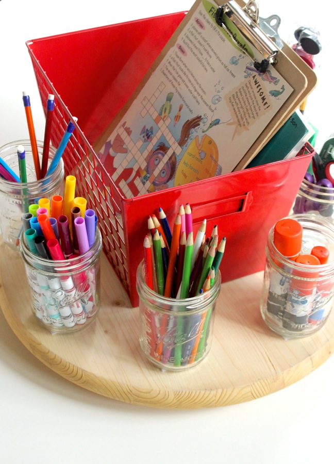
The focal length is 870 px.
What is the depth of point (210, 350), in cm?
104.0
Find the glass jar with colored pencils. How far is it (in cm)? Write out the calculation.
Location: (178, 290)
Opposite edges: (175, 370), (187, 203)
Apparent size = √((187 − 175)² + (370 − 203)²) = 167 px
True size ≈ 18.5 cm
Depth = focal length × true size / apparent size = 870 × 18.5 / 167 = 96.4 cm
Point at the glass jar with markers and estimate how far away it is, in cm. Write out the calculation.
Location: (63, 262)
Opposite edges: (65, 332), (66, 177)
Apparent size = √((66 − 65)² + (332 − 177)²) = 155 px
True size ≈ 17.3 cm
Depth = focal length × true size / apparent size = 870 × 17.3 / 155 = 97.1 cm
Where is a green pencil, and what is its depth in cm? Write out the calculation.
Location: (184, 295)
Opposite edges: (177, 365), (190, 232)
Apparent size = √((190 − 177)² + (365 − 232)²) = 134 px
True size ≈ 14.5 cm
Depth = focal length × true size / apparent size = 870 × 14.5 / 134 = 94.1 cm
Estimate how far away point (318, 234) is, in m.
1.082
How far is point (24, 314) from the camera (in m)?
1.065
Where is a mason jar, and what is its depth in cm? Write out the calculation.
Location: (176, 325)
Opposite edges: (142, 262), (189, 367)
Apparent size = √((189 − 142)² + (367 − 262)²) = 115 px
True size ≈ 13.1 cm
Depth = focal length × true size / apparent size = 870 × 13.1 / 115 = 99.1 cm
